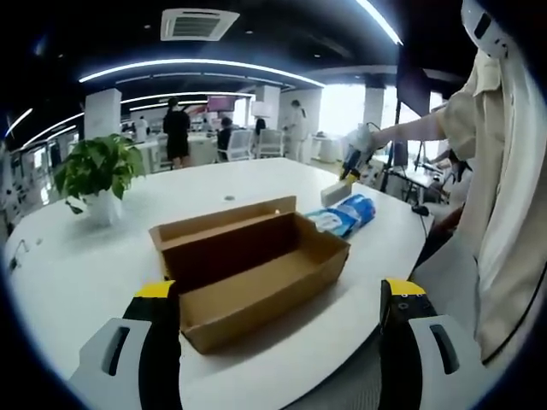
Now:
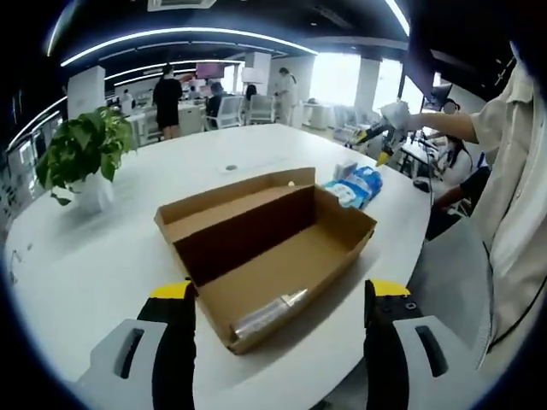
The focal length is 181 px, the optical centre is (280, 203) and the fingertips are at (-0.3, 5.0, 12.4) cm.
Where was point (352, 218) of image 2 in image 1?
[324, 241]
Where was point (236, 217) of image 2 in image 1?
[217, 235]
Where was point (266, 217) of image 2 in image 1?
[246, 238]
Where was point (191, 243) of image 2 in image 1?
[180, 253]
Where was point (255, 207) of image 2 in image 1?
[237, 228]
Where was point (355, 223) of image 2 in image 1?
[327, 245]
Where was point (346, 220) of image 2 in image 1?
[319, 243]
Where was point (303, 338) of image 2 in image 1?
[269, 348]
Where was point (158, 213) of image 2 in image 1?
[156, 229]
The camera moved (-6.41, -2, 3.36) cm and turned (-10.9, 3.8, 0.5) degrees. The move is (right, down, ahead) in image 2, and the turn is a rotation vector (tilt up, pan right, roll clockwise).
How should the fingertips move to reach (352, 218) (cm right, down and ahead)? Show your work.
Match in image 1: (324, 241)
Lens distortion: too large to triangulate
Depth by eye ≈ 32.0 cm
Right of the camera ≈ 13.5 cm
Down from the camera ≈ 2.7 cm
Offset = (right, down, depth) - fingertips = (13.5, 2.7, 32.0) - (-0.3, 5.0, 12.4) = (13.8, -2.3, 19.6) cm
Between the fingers? no
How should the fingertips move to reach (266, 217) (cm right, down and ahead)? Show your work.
Match in image 1: (246, 238)
Lens distortion: small
Without the rotation = (246, 238) rotated by (10.9, -3.8, -0.5) degrees = (234, 204)
Disparity in x = 234 - 266 = -32 px
Pixels from centre = 234 - 280 = -46 px
Depth = (focal length × move right - pixels from centre × move ahead) / disparity = (181 × (-6.41) - (-46) × 3.36) / (-32) = (-1160.21 - (-154.56)) / (-32) = -1005.65 / (-32) = 31.4 cm
Right of the camera = (x - centre x) × depth / focal length = (266 - 280) × 31.4 / 181 = -2.4 cm
Down from the camera = (y - centre y) × depth / focal length = (217 - 203) × 31.4 / 181 = 2.4 cm
Offset = (right, down, depth) - fingertips = (-2.4, 2.4, 31.4) - (-0.3, 5.0, 12.4) = (-2.1, -2.6, 19.0) cm
Between the fingers? no
